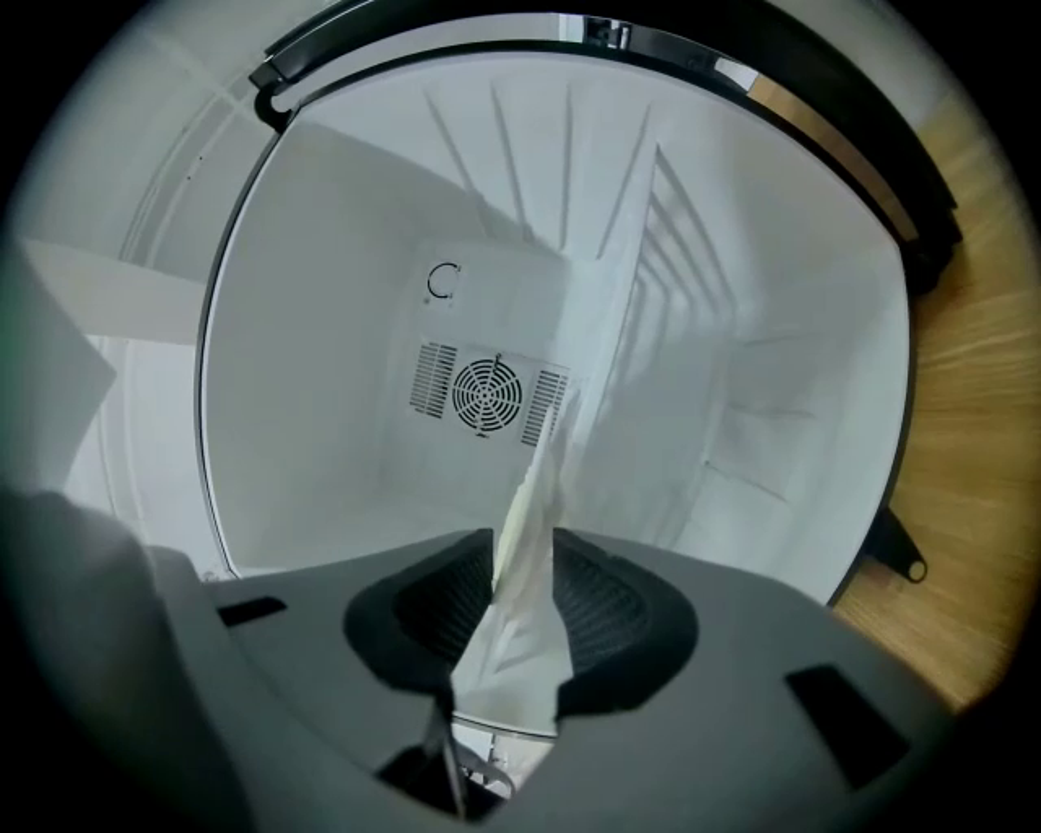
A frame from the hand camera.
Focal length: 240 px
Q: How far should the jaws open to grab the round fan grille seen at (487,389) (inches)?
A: A grasp on the round fan grille seen at (487,389) requires a jaw opening of about 3.1 in.
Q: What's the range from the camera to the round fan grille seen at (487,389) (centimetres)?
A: Relative to the camera, the round fan grille seen at (487,389) sits at a depth of 26.6 cm.
